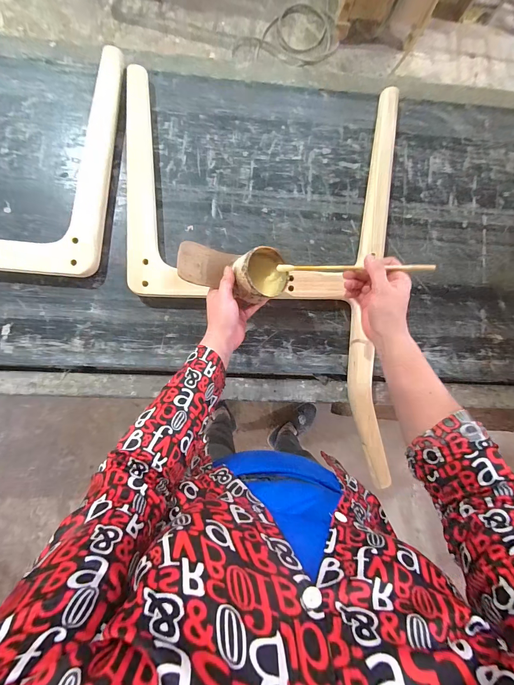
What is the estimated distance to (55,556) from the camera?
220 mm

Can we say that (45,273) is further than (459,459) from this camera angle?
Yes

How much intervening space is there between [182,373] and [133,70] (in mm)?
587

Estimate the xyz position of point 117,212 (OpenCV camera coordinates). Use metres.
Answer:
(-0.270, -0.253, 0.589)

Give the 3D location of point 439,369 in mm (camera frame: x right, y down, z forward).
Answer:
(374, 55, 623)

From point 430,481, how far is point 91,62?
0.915m

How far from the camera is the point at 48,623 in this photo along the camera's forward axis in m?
0.173

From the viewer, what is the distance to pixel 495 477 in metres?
0.307

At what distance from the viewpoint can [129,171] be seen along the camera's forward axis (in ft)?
1.813

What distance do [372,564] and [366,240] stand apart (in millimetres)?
534

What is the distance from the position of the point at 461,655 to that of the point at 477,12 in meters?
2.185

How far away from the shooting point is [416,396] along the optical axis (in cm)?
37.3

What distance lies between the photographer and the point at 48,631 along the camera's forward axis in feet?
0.552

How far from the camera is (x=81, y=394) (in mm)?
580

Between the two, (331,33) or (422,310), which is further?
(331,33)

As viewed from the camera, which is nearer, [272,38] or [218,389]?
[218,389]

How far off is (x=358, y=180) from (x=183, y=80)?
1.310ft

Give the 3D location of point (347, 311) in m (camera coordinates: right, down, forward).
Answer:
(0.182, -0.061, 0.607)

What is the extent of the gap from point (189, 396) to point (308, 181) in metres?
0.490

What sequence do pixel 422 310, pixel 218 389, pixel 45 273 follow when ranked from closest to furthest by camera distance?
pixel 218 389 < pixel 45 273 < pixel 422 310

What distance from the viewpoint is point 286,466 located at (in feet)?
1.414

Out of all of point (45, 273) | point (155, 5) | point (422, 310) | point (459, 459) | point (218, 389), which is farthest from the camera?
point (155, 5)

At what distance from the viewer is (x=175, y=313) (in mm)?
583
